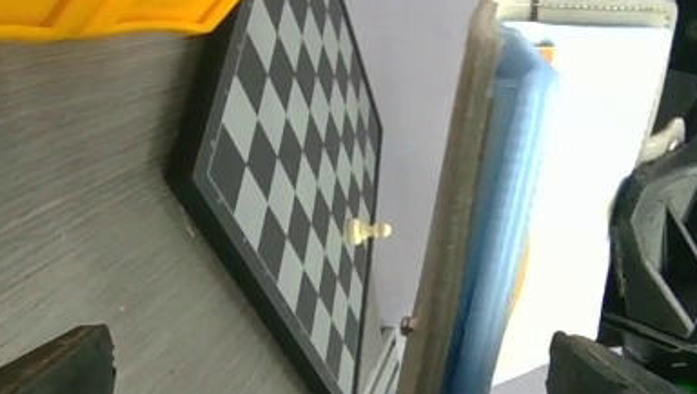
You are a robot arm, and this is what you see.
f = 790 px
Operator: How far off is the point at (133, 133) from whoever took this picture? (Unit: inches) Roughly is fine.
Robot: 14 in.
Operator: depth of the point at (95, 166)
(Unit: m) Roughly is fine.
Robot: 0.33 m.
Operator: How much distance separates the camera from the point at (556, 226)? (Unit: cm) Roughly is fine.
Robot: 21 cm.
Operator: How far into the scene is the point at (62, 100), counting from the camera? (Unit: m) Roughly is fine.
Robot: 0.32 m.
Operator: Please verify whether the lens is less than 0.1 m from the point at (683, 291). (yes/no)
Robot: No.
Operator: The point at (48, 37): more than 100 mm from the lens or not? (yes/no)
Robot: Yes.
